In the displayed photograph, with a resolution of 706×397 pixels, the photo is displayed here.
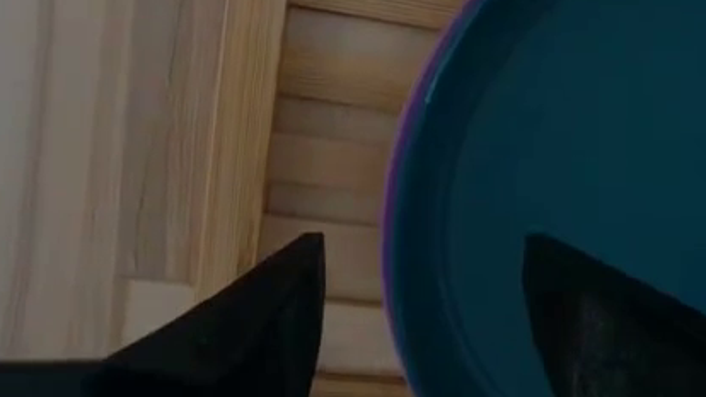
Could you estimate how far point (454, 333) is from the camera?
166mm

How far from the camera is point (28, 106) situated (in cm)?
17.1

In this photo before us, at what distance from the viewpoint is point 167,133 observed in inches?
6.93

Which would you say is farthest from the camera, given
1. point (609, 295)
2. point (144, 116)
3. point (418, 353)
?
point (144, 116)

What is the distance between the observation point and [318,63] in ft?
0.562

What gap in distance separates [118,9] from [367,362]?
5.48 inches

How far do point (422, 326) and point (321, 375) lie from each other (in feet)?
0.175

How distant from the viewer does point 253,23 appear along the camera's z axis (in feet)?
0.501

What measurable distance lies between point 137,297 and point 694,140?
7.30 inches

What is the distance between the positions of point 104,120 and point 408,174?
0.319 ft

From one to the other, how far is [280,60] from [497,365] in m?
0.115

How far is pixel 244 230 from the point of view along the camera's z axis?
6.62 inches

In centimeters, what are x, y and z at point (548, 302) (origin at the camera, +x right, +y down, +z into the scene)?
(3.3, 1.8, 9.3)

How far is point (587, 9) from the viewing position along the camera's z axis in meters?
0.151

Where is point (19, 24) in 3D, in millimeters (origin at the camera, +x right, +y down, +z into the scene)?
(-99, -52, 166)

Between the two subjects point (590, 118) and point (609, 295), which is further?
point (590, 118)

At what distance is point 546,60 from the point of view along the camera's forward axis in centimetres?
15.5

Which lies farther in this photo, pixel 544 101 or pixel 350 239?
pixel 350 239

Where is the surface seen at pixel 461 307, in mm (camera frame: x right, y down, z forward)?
(33, 33, 166)

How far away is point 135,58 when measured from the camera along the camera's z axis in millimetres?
171

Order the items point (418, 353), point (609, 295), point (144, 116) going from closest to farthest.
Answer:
point (609, 295), point (418, 353), point (144, 116)

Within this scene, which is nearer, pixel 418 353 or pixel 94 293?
pixel 418 353

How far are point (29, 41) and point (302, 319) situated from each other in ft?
0.451
